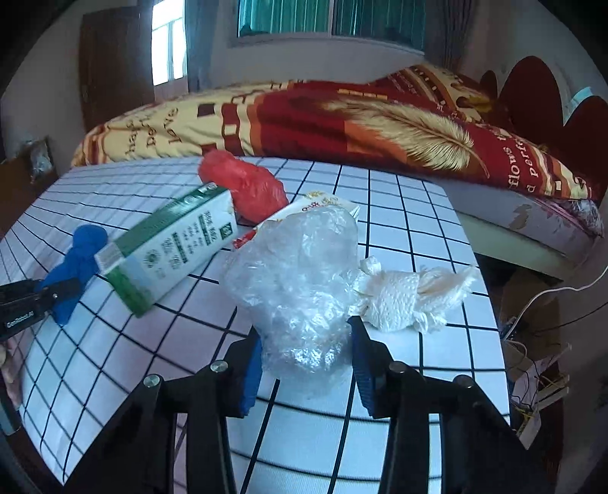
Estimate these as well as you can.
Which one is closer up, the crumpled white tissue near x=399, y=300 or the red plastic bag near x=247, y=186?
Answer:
The crumpled white tissue.
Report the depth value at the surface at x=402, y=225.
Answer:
245 mm.
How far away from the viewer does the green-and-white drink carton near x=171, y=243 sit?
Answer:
162 mm.
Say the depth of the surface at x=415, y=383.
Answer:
65 mm.
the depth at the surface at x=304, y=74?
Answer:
1329 mm.
